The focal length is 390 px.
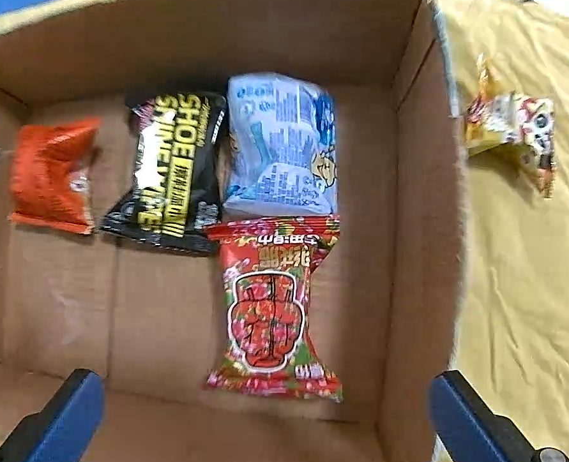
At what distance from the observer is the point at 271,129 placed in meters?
0.22

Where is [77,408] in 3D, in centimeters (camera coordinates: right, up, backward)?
(-5.2, -4.4, -8.1)

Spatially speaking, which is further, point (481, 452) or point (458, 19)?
point (458, 19)

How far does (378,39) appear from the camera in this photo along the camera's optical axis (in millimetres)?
202

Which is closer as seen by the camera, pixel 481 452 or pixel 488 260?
pixel 481 452

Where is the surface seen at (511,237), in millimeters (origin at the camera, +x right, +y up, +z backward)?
(162, -2, -245)

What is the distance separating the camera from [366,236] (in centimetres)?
23.9

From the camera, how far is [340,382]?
0.753ft

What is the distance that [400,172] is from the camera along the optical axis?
236mm

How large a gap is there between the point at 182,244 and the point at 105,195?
7.3 centimetres

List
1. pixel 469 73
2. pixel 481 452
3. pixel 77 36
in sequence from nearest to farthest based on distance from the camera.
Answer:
1. pixel 481 452
2. pixel 77 36
3. pixel 469 73

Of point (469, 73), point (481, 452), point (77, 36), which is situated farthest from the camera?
point (469, 73)

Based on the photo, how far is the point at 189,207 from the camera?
0.24 meters

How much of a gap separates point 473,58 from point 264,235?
217 millimetres

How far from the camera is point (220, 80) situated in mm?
252

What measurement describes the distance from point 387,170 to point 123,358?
0.717 ft

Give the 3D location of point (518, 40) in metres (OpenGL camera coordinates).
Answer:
(0.199, 0.166, -0.261)

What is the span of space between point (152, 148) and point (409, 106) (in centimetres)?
16.3

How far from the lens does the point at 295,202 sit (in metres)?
0.22

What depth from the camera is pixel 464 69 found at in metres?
0.26

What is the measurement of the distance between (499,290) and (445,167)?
0.426ft

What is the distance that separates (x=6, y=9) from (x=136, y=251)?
1.792 feet
